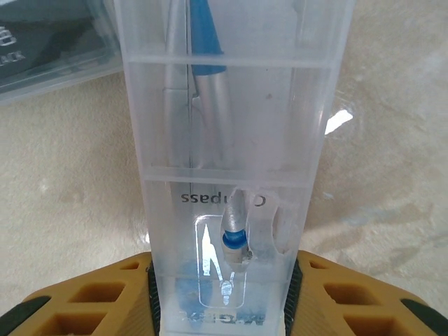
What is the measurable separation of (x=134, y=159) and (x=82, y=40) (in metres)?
0.035

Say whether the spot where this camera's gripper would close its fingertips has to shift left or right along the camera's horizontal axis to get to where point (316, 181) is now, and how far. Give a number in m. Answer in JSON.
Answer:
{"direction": "right", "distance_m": 0.029}

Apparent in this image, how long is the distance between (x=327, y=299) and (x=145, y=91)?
0.065 metres

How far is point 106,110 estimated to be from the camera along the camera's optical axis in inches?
3.09

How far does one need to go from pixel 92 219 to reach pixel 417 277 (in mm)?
131

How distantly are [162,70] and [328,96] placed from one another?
0.041 m

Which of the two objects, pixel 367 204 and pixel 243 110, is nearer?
pixel 243 110

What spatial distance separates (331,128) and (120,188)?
0.070 meters

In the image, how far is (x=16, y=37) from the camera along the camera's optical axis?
0.065m

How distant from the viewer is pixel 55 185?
0.300 ft

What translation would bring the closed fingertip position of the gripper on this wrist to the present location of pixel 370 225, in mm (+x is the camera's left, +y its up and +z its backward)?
(-52, 14, -5)

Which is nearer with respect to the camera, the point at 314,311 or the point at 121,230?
the point at 314,311

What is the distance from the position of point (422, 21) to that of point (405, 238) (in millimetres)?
74

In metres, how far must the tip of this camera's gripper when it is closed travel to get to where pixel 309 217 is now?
0.034

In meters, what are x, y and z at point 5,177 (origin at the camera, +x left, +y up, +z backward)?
(0.073, -0.004, -0.090)

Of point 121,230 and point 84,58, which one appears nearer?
point 84,58

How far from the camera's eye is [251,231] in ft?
0.256

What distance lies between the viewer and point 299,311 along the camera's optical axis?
0.267ft

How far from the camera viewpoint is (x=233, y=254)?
0.265 ft

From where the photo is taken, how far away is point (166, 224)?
7.7cm

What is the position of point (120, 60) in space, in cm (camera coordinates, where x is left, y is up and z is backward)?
(2.8, 2.8, -7.2)

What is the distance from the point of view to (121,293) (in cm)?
6.5

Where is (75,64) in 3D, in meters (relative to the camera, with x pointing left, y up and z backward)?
(0.039, 0.027, -0.071)

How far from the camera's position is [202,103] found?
65mm
